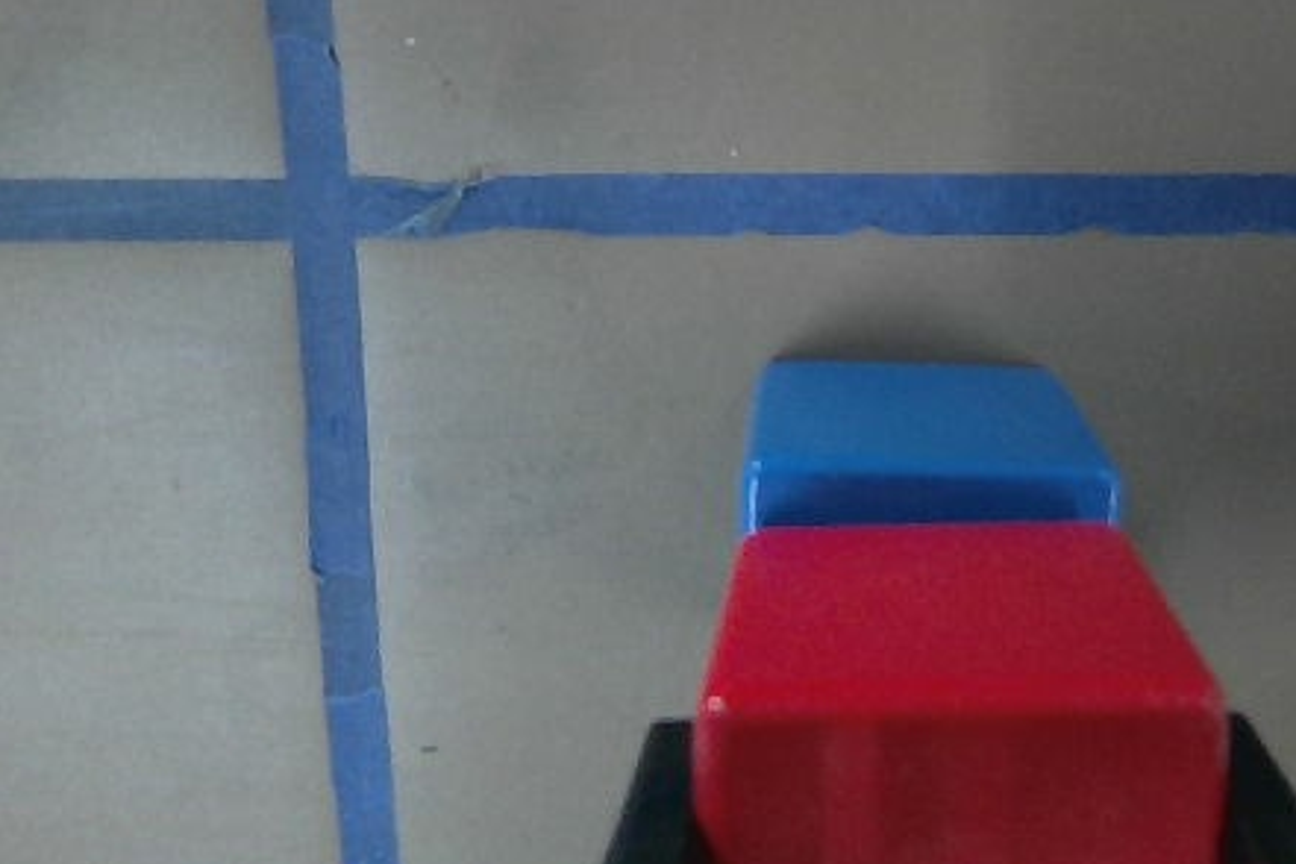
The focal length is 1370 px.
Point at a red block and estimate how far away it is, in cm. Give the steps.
Pixel: (965, 736)
Opposite edges: (695, 762), (1224, 762)
Span in pixels = 1224 - 695 = 529 px
Real span ≈ 5.2 cm
Depth = focal length · real span / span in pixels = 1370 · 5.2 / 529 = 13.5 cm
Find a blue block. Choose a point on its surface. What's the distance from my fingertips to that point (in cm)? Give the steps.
Where the fingertips would meet: at (943, 788), depth ≈ 16.0 cm
Blue block: at (859, 442), depth ≈ 18.5 cm
Ahead = object depth - fingertip depth = 18.5 - 16.0 = 2.5 cm
Right of the fingertips ≈ -1.0 cm
Down from the fingertips ≈ -3.8 cm
Distance = √(ahead² + right² + down²) = √(2.5² + (-1.0)² + (-3.8)²) = 4.7 cm
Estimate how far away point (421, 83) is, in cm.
21.2
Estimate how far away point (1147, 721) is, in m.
0.133
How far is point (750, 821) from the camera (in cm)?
13.3
